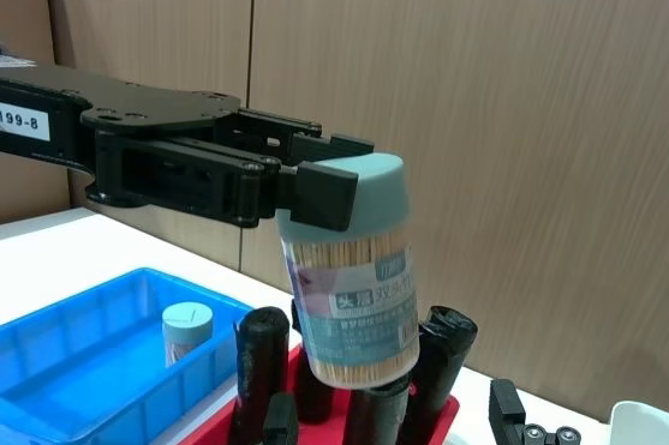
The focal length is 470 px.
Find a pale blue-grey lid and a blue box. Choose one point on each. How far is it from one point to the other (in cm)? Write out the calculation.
Pale blue-grey lid: at (187, 320), depth ≈ 48.0 cm
Blue box: at (89, 390), depth ≈ 47.9 cm
Gap in the image plane ≈ 12.4 cm
Depth gap = 48.0 − 47.9 = 0.1 cm
Total distance = √(gap in the image plane² + depth gap²) = √(12.4² + 0.1²) = 12.4 cm
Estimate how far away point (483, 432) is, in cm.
53.0
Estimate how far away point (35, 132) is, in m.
0.152
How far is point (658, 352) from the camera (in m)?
0.525
